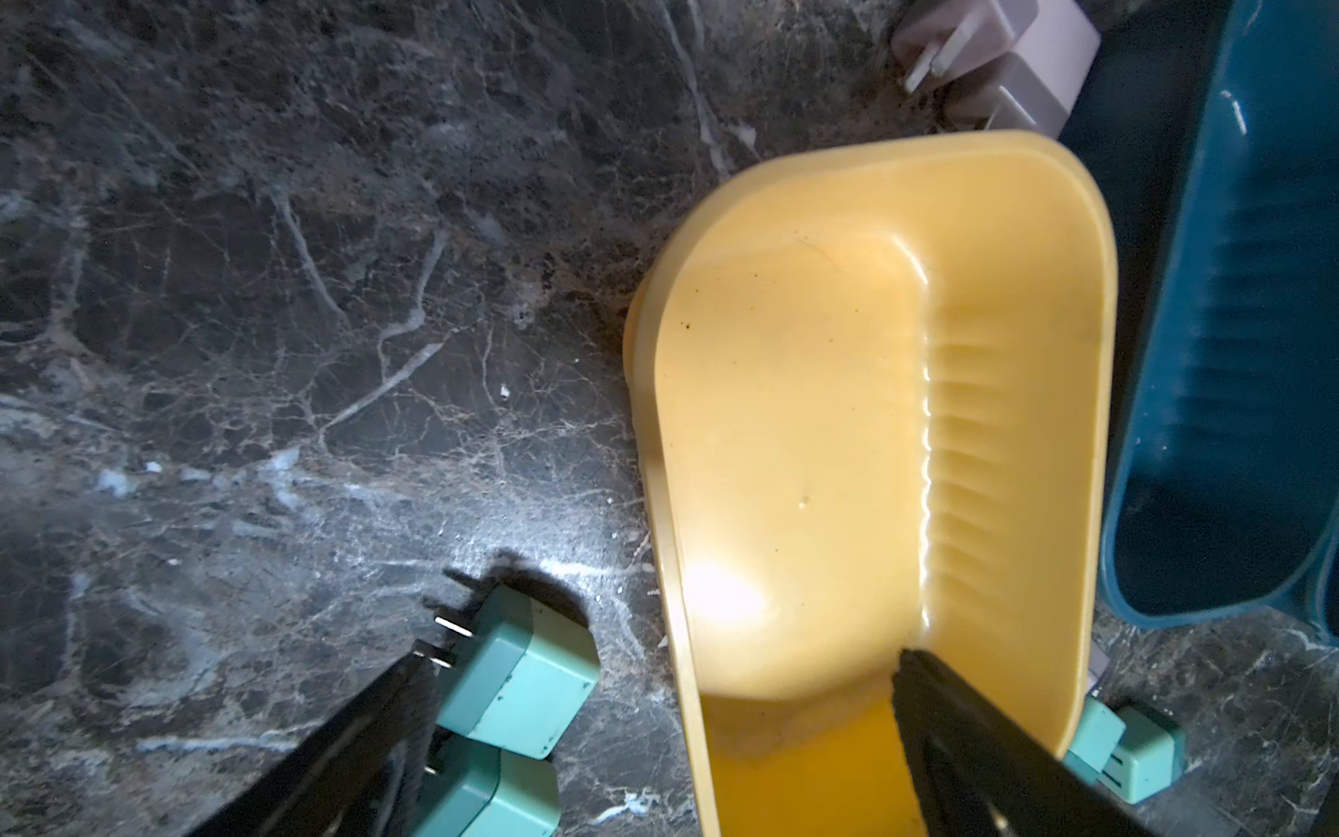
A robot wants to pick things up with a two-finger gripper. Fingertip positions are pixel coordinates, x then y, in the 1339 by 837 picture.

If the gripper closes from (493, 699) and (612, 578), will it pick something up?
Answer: No

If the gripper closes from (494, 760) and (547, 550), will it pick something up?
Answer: No

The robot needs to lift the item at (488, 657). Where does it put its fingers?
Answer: [[455, 590], [577, 719]]

